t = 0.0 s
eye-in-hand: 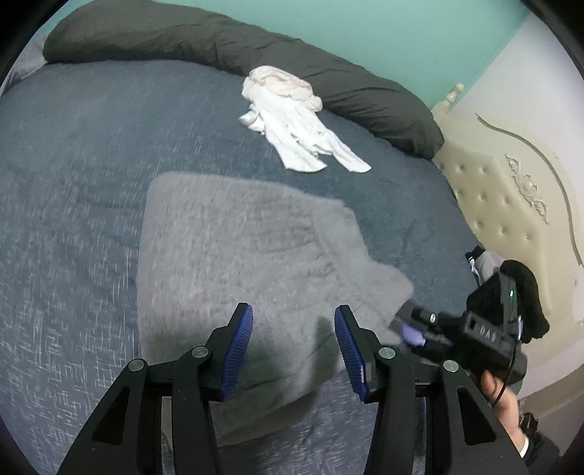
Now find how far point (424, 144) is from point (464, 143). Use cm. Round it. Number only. 30
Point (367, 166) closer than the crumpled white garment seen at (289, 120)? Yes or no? no
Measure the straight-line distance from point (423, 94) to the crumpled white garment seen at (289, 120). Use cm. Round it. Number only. 105
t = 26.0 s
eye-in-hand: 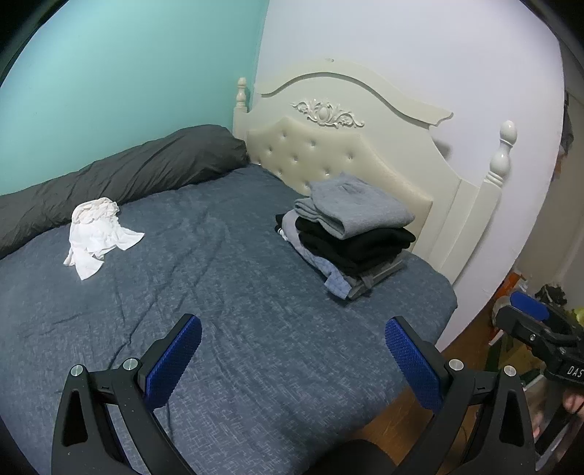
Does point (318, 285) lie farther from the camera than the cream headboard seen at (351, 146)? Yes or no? no
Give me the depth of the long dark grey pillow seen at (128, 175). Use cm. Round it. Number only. 79
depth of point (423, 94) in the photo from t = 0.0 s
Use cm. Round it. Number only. 90
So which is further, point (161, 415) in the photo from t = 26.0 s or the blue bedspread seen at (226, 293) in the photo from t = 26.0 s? blue bedspread seen at (226, 293) in the photo from t = 26.0 s
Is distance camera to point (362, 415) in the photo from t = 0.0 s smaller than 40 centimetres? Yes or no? yes
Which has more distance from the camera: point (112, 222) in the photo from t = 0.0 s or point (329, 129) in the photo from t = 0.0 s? point (329, 129) in the photo from t = 0.0 s
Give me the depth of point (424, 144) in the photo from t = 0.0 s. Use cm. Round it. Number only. 84
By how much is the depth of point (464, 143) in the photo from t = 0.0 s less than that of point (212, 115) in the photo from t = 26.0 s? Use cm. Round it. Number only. 32
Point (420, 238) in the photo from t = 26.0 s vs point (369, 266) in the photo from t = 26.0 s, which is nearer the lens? point (369, 266) in the photo from t = 26.0 s
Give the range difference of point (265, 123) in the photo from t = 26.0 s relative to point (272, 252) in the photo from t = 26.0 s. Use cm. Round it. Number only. 39
